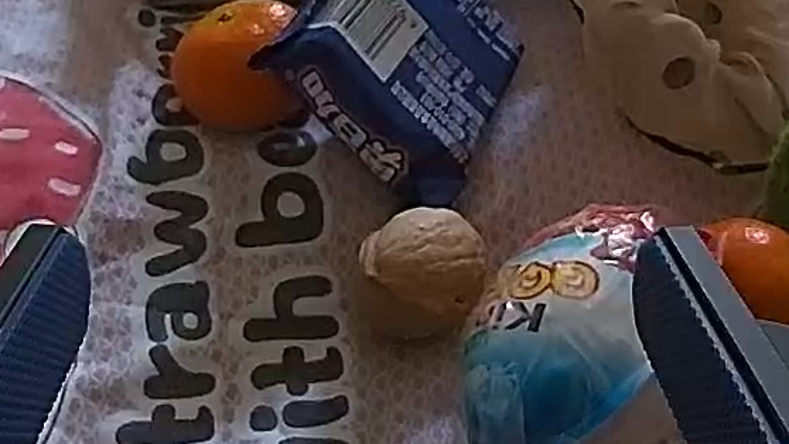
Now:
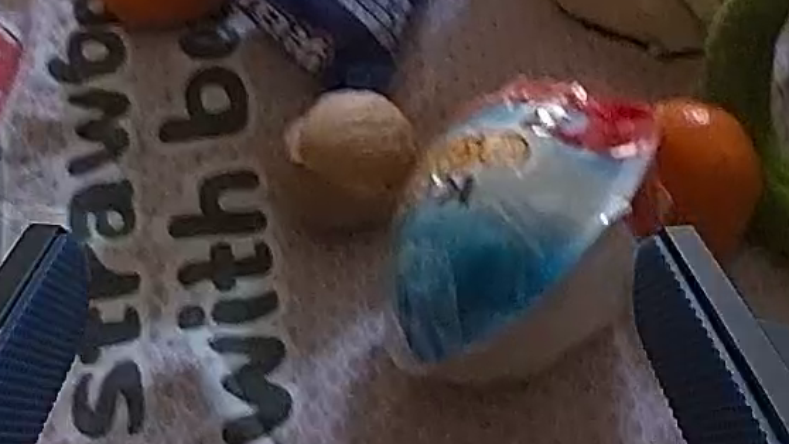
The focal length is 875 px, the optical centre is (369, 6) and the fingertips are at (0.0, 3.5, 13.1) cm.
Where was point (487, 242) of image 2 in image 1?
[555, 369]
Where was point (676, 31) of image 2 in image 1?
[741, 146]
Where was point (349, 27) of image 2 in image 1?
[425, 142]
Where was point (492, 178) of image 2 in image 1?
[562, 307]
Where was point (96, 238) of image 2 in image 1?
[172, 338]
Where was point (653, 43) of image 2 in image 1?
[718, 157]
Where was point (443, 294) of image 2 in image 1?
[512, 418]
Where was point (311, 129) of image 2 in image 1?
[386, 244]
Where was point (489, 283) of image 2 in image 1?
[557, 409]
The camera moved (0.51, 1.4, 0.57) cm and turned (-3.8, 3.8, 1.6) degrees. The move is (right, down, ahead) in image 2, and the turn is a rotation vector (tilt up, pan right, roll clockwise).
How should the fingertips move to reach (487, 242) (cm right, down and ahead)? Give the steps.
In image 1: (555, 369)
Lens distortion: too large to triangulate
Estimated depth ≈ 14.6 cm
Right of the camera ≈ 2.0 cm
Down from the camera ≈ 4.1 cm
Offset = (right, down, depth) - fingertips = (2.0, 4.1, 14.6) - (0.0, 3.5, 13.1) = (2.0, 0.6, 1.5) cm
If I closed now, would that point be between the fingertips? maybe
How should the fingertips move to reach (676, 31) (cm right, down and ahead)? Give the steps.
In image 1: (741, 146)
Lens distortion: too large to triangulate
Estimated depth ≈ 22.3 cm
Right of the camera ≈ 8.2 cm
Down from the camera ≈ 0.7 cm
Offset = (right, down, depth) - fingertips = (8.2, 0.7, 22.3) - (0.0, 3.5, 13.1) = (8.2, -2.8, 9.2) cm
If I closed now, would that point be between the fingertips? no
